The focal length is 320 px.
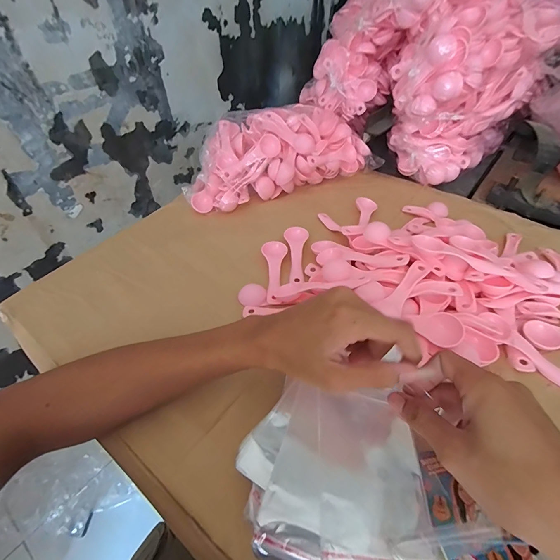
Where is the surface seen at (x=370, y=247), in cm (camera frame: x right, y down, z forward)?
(11.9, -4.3, 41.8)

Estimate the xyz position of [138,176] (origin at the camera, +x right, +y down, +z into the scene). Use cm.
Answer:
(-44.5, -32.6, 100.7)

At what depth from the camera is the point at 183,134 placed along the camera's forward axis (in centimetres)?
105.9

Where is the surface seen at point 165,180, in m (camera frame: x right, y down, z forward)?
(-0.391, -0.339, 1.091)

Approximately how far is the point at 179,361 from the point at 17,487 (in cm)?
110.1

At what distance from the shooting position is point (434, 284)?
35.0 centimetres

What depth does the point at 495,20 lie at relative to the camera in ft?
1.576

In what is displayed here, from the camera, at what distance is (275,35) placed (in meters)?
1.196

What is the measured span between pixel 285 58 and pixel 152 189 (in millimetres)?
757

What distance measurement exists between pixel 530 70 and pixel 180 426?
757 mm

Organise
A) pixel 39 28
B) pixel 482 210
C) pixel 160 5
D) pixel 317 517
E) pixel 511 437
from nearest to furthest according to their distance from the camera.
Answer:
pixel 511 437 < pixel 317 517 < pixel 482 210 < pixel 39 28 < pixel 160 5

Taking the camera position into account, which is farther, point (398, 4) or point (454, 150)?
point (454, 150)

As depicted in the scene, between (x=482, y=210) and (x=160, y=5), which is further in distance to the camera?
(x=160, y=5)

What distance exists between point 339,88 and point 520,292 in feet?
1.562

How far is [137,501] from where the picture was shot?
3.187 feet

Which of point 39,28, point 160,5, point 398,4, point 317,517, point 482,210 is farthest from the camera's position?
point 160,5

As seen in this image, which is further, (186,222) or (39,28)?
(39,28)

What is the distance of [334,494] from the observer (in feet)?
0.718

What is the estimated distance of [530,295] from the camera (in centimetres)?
37.2

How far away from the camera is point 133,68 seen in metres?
0.866

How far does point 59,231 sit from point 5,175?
0.183m

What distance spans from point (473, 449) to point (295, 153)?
0.493m

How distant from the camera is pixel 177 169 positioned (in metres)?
1.106
